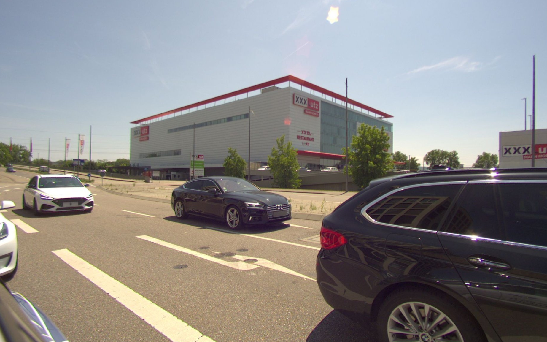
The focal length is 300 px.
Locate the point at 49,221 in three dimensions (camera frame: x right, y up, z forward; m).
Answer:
(-7.19, -1.55, 9.50)

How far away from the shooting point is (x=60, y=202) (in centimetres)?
1090

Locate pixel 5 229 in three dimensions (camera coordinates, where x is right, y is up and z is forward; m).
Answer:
(-3.71, -0.79, 4.10)

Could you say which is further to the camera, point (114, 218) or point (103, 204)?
point (103, 204)

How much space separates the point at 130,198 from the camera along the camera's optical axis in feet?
64.1

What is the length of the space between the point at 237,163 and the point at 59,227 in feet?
139

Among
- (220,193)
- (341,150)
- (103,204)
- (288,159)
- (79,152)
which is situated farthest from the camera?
(79,152)

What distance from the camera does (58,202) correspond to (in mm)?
10740

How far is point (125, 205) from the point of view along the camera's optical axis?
14.7 metres

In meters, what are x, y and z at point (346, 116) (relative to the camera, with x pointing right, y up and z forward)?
(7.53, 5.48, 30.58)

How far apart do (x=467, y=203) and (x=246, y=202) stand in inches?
226

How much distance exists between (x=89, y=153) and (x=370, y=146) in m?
56.2

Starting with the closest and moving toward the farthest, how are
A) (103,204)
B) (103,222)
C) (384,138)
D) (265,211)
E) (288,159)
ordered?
(265,211) → (103,222) → (103,204) → (384,138) → (288,159)

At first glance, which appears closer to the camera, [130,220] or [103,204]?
[130,220]

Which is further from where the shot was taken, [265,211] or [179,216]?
[179,216]

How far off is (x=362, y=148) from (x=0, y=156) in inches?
3501

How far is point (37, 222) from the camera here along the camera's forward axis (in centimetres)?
914

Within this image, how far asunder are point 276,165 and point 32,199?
34.6 metres

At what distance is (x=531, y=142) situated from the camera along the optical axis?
28.5 m

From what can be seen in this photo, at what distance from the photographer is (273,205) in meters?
7.67

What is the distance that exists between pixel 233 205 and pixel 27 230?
5.44 meters

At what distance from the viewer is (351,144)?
114 feet

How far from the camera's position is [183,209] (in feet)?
30.9
